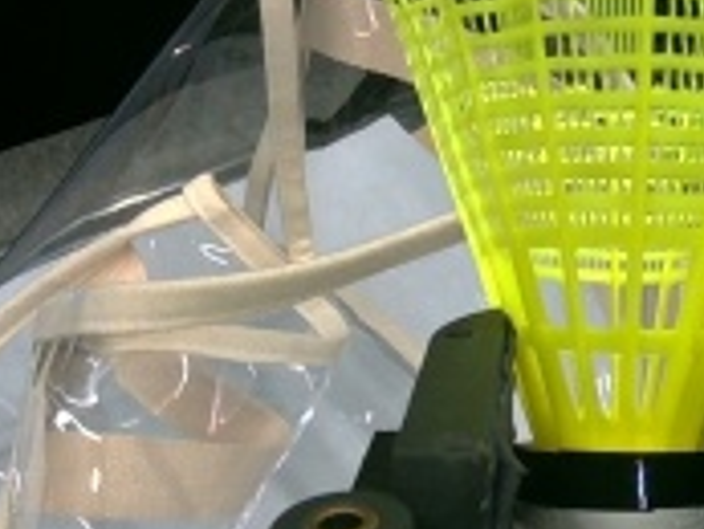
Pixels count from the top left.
**Who is nearer to the camera, the spot at 673,465 or the spot at 258,364?**
spot at 673,465

**Okay, the spot at 6,189 versus the spot at 303,311: which one's closer to the camera?**
spot at 303,311

**Which is nearest the camera out of the spot at 657,469 and the spot at 42,132?**
spot at 657,469

**camera to the spot at 400,63 distance pls
(Unit: cm)**
32.9

